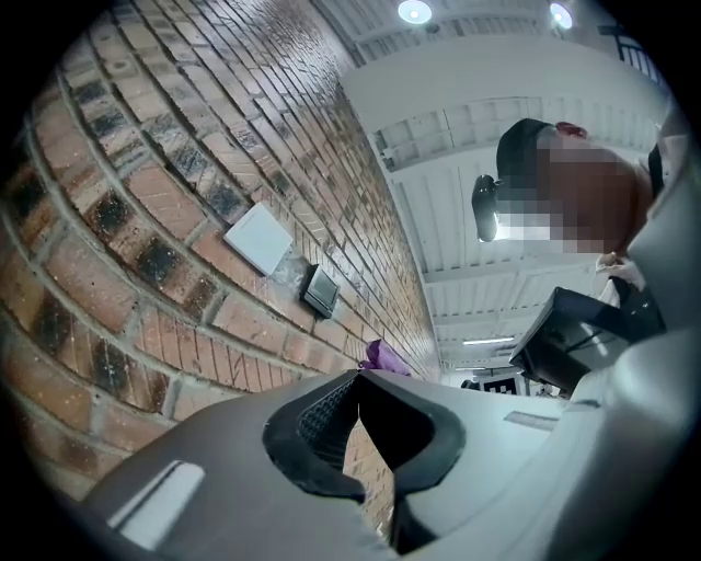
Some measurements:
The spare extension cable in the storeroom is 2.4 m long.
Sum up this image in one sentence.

A fisheye view from a gripper camera shows a brick wall on the left, a white beamed ceiling, and a person in a dark cap with a blurred face on the right.

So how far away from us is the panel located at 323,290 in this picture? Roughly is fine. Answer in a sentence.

I'd estimate 35 centimeters.

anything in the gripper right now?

Nothing clearly held

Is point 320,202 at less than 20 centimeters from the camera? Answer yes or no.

no

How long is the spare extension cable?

The spare extension cable is 2.4 m long.

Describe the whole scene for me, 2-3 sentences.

A wide-angle camera looks past a grey gripper with black fingers toward a brick wall that has a white plate and a small dark box mounted on it. On the right is a person in a dark cap with their face pixelated, near a black angular object. Overhead there's a white ceiling with beams and lights, and something purple shows just beyond the gripper.

